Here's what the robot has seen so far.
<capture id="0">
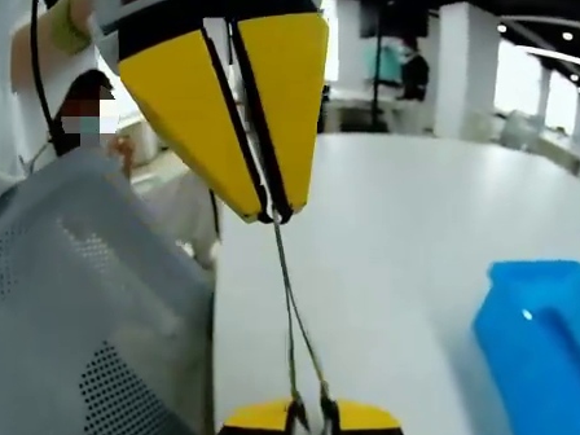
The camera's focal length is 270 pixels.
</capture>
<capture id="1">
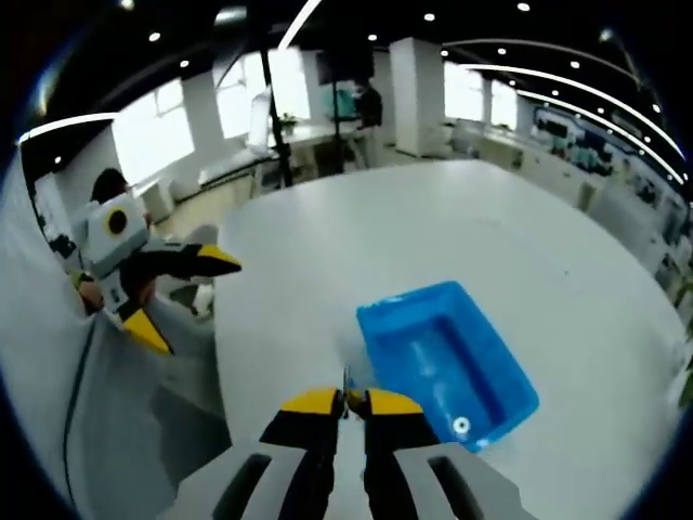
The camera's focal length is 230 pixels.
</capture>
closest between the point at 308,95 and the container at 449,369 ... the container at 449,369
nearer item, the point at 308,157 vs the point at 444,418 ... the point at 444,418
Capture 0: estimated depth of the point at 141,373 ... 0.138 m
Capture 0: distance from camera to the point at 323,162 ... 0.475 m
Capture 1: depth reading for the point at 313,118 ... 3.364 m
